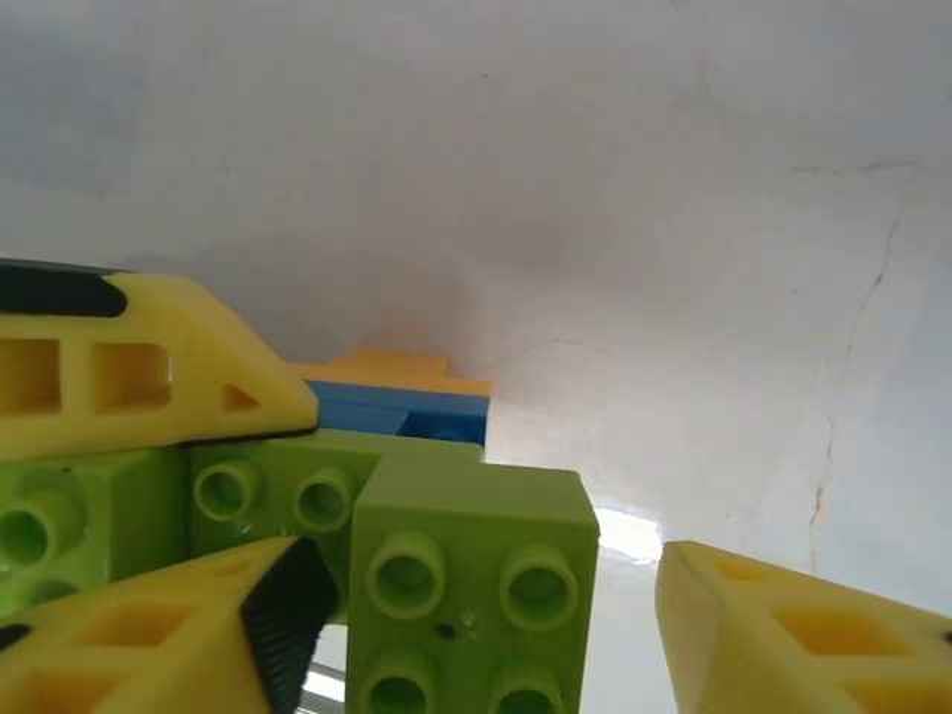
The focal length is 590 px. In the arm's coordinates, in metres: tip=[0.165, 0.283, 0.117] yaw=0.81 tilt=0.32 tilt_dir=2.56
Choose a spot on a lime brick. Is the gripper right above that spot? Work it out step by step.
Lime brick: at (469, 588)
Where the gripper would land: (481, 566)
Offset right in the picture ≈ -0.001 m
Offset up in the picture ≈ 0.005 m (measured in the arm's xy plane; from this camera angle, the point appears below the landing spot)
Picture right, in the arm's axes = (cos(yaw), sin(yaw)) = (cos(0.81), sin(0.81)) = (0.689, 0.724)
Picture up, in the arm's axes = (-sin(yaw), cos(yaw)) = (-0.724, 0.689)
Move = offset right · picture right + offset up · picture up = -0.001 · (0.689, 0.724) + 0.005 · (-0.724, 0.689) = (-0.004, 0.003) m
Target = tip + move = (0.165, 0.283) + (-0.004, 0.003) = (0.161, 0.286) m
Length of the move = √((-0.004)² + 0.003²) = 0.005 m
Lined up (within 0.02 m)? 0.005 < 0.02, so yes
